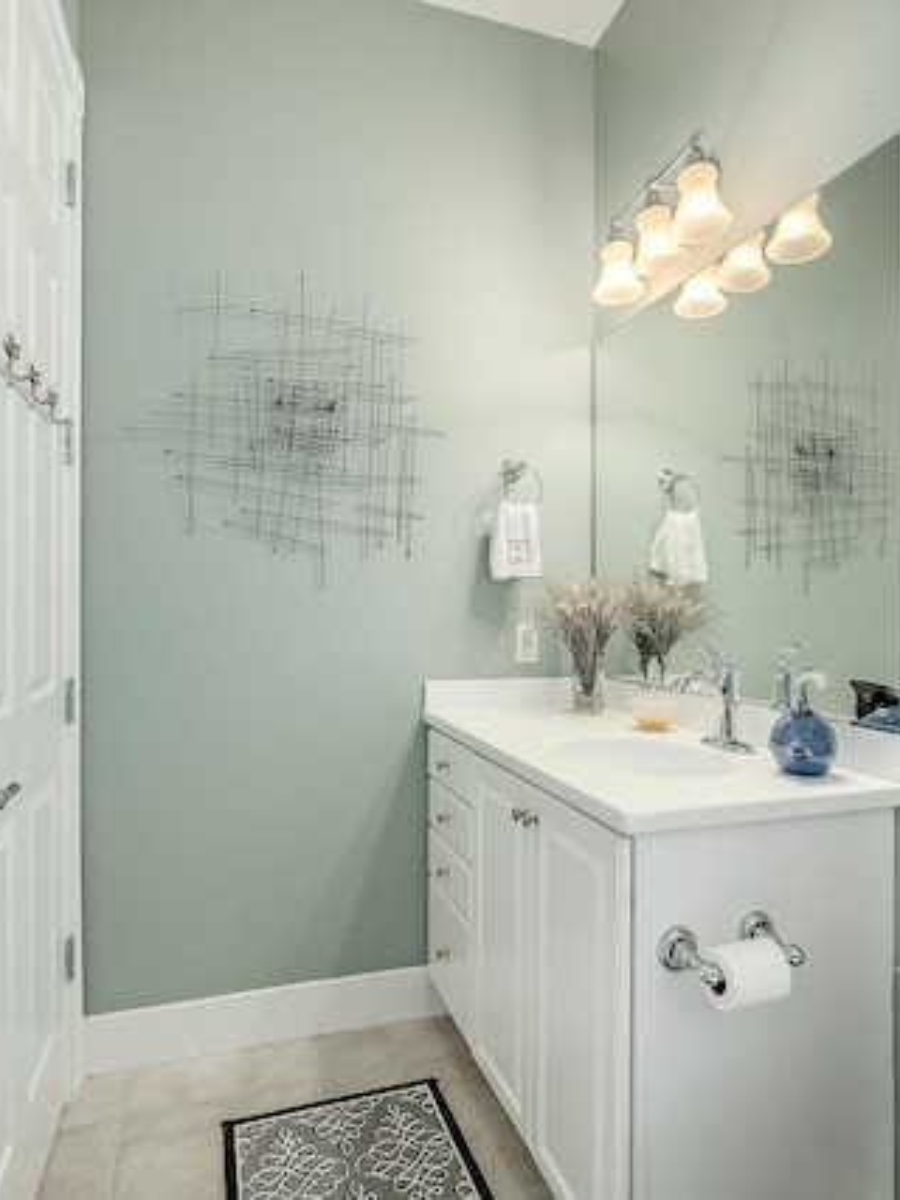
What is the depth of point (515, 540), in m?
2.145
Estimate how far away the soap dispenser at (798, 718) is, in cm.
134.7
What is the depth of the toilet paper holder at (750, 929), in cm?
115.6
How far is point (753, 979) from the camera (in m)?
1.079
